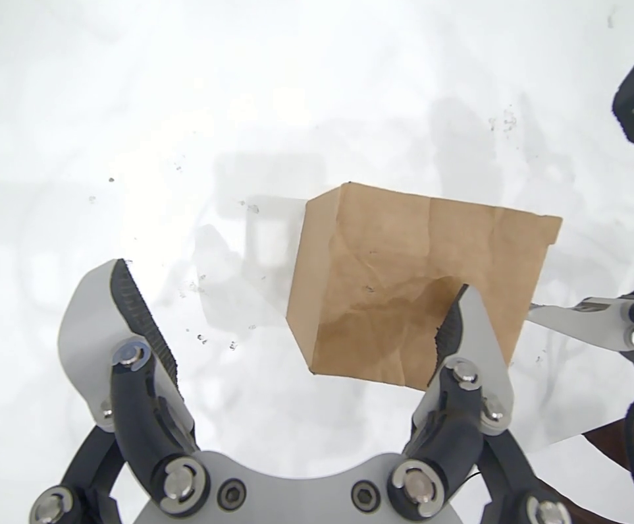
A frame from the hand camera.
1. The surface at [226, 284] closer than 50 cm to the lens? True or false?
True
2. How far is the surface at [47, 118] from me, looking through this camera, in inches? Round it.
About 6 in
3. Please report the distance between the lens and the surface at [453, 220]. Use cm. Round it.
About 13 cm
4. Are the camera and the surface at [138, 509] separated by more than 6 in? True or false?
True
